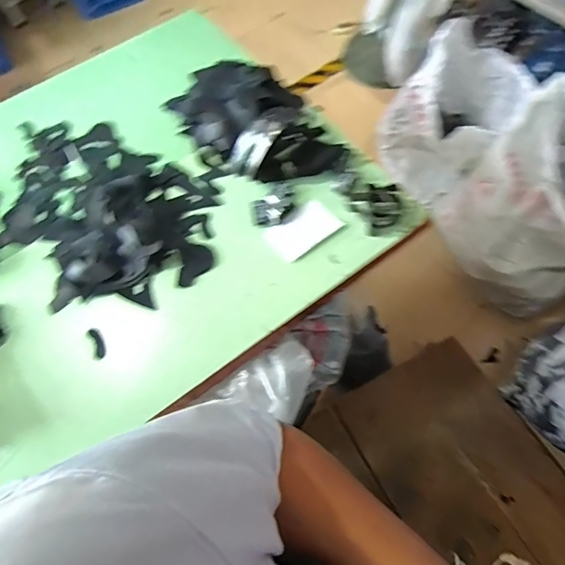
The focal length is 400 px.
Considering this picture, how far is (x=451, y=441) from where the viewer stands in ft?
4.241

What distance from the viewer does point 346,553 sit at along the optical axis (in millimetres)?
297

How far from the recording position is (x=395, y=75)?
200.8 centimetres

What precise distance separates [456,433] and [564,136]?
3.507ft

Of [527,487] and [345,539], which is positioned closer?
[345,539]

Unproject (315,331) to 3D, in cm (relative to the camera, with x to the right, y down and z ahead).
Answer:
(7.9, 11.9, 96.2)

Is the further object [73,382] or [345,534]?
[73,382]

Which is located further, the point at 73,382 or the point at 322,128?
the point at 322,128

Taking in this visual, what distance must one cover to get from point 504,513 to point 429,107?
137.8 cm

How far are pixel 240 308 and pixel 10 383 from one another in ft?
1.552

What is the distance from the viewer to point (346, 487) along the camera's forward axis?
1.038 feet

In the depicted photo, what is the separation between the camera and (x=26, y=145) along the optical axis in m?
1.061

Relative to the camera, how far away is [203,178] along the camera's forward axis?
101.8cm

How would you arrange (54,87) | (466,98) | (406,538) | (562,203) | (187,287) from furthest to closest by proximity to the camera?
1. (466,98)
2. (562,203)
3. (54,87)
4. (187,287)
5. (406,538)

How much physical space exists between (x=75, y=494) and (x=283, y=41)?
2838 mm

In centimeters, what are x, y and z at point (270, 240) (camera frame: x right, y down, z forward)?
(-2.8, -9.7, 91.5)

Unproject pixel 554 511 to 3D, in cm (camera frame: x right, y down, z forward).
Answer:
(82.4, 69.4, 120.9)

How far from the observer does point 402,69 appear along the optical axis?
195.8 centimetres

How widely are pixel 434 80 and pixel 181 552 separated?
1.584m

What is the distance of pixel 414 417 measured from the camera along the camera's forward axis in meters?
1.334

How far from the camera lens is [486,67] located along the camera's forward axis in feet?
4.925

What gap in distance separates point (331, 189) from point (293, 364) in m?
0.422

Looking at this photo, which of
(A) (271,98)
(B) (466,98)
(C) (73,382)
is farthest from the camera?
(B) (466,98)
